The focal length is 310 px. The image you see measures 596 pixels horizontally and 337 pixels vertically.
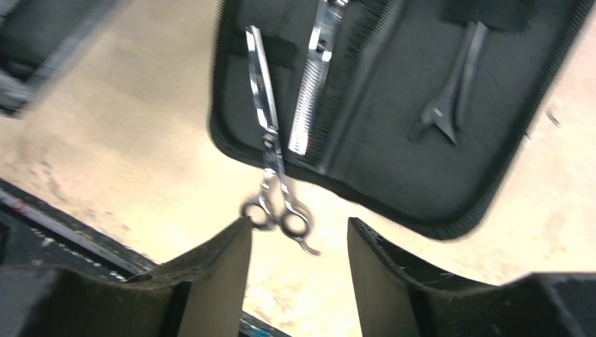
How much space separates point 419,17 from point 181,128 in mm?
178

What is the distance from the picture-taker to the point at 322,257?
0.244m

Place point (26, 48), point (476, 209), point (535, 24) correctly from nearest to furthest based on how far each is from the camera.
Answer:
1. point (26, 48)
2. point (535, 24)
3. point (476, 209)

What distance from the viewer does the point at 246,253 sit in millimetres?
126

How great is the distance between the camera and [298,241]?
0.243 metres

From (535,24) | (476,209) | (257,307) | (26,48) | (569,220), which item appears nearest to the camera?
(26,48)

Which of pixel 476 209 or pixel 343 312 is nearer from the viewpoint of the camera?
pixel 476 209

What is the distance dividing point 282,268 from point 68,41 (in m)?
0.203

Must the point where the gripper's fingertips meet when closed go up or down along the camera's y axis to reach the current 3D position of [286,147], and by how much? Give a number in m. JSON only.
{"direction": "up", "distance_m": 0.044}

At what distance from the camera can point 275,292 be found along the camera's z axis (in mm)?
262

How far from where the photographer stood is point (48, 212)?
0.280 meters

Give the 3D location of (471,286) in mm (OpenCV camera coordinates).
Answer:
(36, 24, 64)

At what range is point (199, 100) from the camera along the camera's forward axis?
0.733 feet

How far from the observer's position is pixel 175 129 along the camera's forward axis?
0.767 feet

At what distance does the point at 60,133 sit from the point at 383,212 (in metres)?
0.269

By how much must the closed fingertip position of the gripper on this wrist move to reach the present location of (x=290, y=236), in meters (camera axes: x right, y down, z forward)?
(-0.008, 0.024, 0.094)

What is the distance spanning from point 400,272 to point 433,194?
0.123 metres

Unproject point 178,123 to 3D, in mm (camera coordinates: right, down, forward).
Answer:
(-95, -38, 232)

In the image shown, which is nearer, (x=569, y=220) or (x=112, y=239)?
(x=569, y=220)

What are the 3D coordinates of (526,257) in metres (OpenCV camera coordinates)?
(0.159, 0.061, 0.216)

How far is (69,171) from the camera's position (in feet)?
0.860

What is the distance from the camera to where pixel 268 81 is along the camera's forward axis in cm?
19.9

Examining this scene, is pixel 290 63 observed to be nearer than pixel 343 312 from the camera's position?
Yes

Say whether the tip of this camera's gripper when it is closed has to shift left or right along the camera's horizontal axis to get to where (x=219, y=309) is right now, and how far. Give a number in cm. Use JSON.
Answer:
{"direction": "left", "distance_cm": 2.2}

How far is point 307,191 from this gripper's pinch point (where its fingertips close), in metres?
0.083

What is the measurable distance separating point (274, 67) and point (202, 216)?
0.440 feet

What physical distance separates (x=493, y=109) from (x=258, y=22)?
14.7cm
